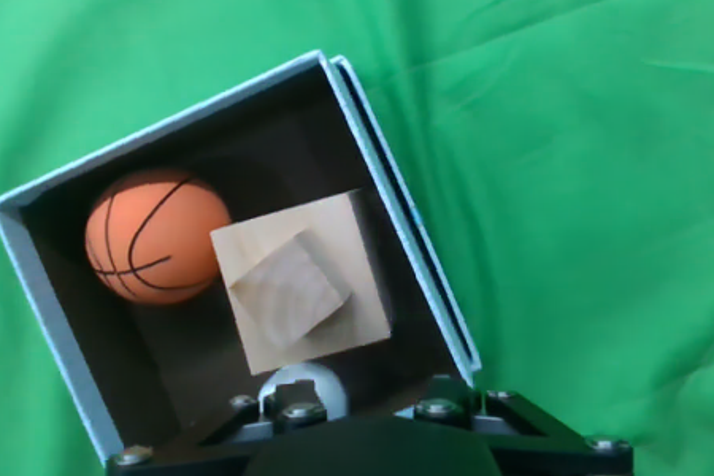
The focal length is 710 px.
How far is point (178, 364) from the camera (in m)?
0.349
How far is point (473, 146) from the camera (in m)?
0.339
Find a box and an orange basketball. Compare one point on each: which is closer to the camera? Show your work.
Box: pixel (280, 138), depth ~ 34.3 cm
Orange basketball: pixel (161, 210), depth ~ 29.0 cm
Compare the depths: 29.0 < 34.3
Closer: orange basketball
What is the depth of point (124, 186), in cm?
29.5
